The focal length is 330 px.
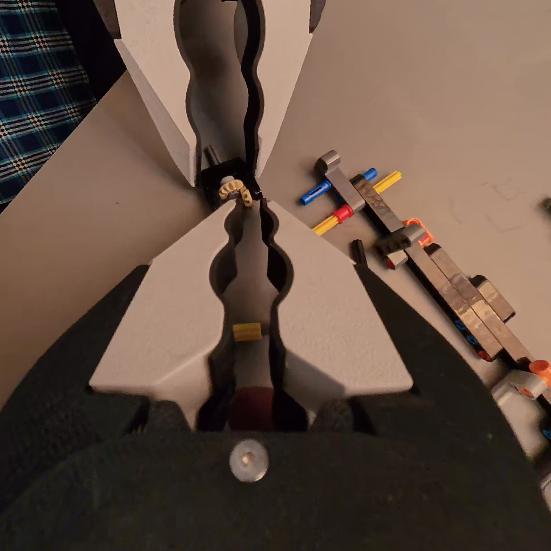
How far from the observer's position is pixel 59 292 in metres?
0.143

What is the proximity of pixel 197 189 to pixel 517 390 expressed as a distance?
6.65 inches

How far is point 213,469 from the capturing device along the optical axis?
52 millimetres

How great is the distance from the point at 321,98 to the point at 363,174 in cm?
5.0

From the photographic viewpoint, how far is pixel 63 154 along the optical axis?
0.149 meters

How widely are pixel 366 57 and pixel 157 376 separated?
19.5 cm

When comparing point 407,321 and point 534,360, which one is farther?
point 534,360

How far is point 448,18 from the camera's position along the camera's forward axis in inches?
7.27

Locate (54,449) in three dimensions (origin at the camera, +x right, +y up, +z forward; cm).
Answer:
(-3.7, -2.8, 5.6)

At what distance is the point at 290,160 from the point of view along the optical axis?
16.4 cm

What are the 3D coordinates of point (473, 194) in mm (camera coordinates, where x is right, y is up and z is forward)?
(102, 44, 174)

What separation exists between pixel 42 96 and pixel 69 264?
0.115m

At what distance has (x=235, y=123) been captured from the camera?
0.162 metres

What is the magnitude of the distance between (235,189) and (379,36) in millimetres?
130

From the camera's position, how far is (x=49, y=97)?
17.7 centimetres

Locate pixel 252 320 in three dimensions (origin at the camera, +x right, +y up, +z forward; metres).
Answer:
(-0.011, -0.020, 0.153)

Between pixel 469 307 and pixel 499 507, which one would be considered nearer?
pixel 499 507

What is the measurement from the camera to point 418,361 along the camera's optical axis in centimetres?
7.4

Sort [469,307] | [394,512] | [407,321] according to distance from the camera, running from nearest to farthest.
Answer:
[394,512], [407,321], [469,307]

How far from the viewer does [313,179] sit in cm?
16.4

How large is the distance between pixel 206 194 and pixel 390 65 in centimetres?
12.9

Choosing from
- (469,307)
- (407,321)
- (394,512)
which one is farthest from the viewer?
(469,307)
